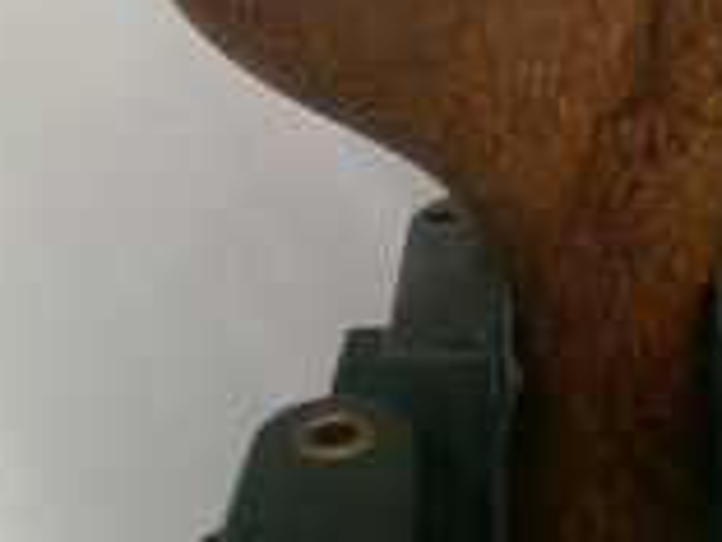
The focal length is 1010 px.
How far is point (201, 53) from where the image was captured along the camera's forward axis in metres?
0.205

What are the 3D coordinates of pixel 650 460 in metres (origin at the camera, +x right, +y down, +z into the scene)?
(0.024, 0.016, 0.083)

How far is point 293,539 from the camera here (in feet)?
0.204

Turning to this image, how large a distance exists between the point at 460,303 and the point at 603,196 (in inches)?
0.60

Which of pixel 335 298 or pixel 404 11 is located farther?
pixel 335 298

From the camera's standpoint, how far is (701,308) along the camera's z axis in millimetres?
84

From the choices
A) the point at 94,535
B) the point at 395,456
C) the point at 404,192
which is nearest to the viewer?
the point at 395,456

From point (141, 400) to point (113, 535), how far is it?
0.022m

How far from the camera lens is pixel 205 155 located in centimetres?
19.6

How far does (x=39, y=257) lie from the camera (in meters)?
0.187

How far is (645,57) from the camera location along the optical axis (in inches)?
3.20

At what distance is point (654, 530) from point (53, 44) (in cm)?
16.5

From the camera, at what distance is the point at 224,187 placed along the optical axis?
0.630 feet

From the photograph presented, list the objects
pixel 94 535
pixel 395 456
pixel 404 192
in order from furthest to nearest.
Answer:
pixel 404 192, pixel 94 535, pixel 395 456

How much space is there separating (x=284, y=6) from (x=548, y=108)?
2.4cm

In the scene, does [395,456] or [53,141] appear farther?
[53,141]

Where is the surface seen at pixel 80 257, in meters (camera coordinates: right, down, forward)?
(-0.049, -0.003, 0.187)

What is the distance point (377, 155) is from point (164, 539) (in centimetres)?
7.8

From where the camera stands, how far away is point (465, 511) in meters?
0.075

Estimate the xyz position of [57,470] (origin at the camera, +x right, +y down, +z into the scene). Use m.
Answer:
(-0.048, 0.032, 0.171)

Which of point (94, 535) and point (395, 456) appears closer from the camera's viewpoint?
point (395, 456)

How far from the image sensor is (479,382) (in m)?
0.074

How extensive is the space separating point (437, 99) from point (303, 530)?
0.039 metres
